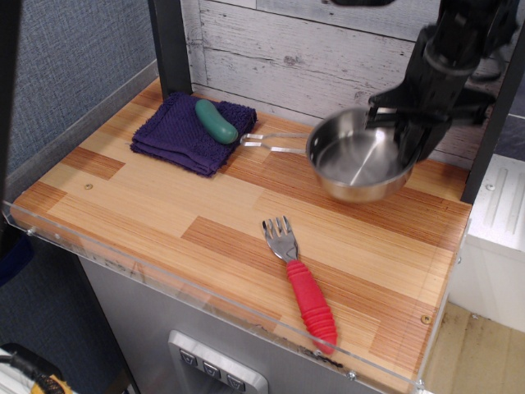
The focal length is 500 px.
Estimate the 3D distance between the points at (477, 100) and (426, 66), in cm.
5.8
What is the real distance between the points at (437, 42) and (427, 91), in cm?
3.8
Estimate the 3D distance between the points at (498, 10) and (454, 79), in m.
0.068
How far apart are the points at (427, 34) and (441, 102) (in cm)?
5.2
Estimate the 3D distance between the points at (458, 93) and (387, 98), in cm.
5.3
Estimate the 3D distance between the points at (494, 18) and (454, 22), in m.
0.030
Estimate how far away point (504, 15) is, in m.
0.319
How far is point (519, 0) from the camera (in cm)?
31.9
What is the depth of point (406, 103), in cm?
39.8
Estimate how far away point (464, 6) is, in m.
0.342
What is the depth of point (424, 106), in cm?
39.4
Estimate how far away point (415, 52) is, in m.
0.400
